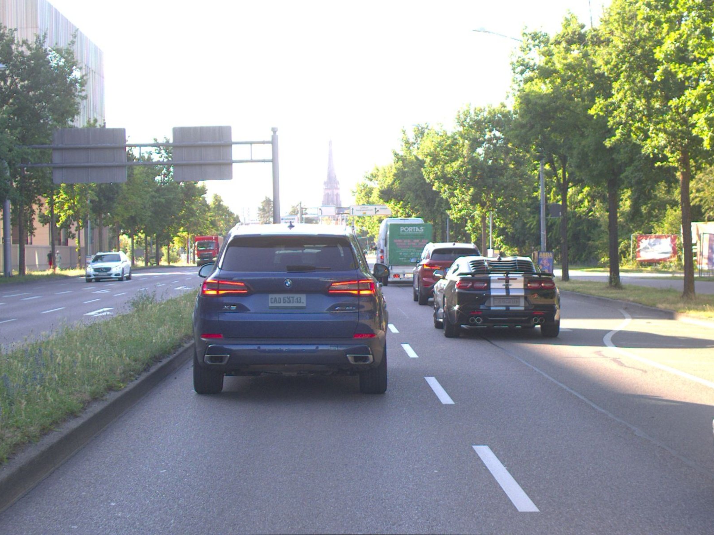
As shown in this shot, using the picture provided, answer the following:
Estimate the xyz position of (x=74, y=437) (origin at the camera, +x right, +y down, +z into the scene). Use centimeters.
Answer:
(-203, 122, 1100)

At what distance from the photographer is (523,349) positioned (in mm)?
22580

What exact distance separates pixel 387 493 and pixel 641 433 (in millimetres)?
3803

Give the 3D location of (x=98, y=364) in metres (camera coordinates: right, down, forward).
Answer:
(-2.64, 0.99, 15.64)

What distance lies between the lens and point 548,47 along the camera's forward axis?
4733cm

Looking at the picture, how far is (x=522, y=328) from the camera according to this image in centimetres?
2453

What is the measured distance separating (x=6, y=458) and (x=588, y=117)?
129ft

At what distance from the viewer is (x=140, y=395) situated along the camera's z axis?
47.0ft

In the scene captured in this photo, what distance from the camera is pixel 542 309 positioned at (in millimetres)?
23851

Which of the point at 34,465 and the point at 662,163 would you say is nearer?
the point at 34,465

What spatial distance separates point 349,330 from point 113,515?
5758 mm

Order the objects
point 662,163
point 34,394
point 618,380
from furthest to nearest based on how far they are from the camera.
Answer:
point 662,163, point 618,380, point 34,394

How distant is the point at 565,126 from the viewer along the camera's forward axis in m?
47.2

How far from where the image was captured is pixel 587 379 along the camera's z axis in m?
17.6

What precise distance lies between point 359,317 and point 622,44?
24.6 meters

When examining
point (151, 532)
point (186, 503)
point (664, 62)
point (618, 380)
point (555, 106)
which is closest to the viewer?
point (151, 532)

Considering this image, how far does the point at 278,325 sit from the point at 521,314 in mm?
10214

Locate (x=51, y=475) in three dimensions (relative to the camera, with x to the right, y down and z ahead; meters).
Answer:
(-1.98, 1.34, 9.91)

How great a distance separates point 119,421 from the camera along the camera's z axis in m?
12.9

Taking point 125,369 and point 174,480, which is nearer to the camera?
point 174,480

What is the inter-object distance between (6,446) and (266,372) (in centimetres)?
464

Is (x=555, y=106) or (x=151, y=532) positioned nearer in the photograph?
(x=151, y=532)

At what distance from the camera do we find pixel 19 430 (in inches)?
431
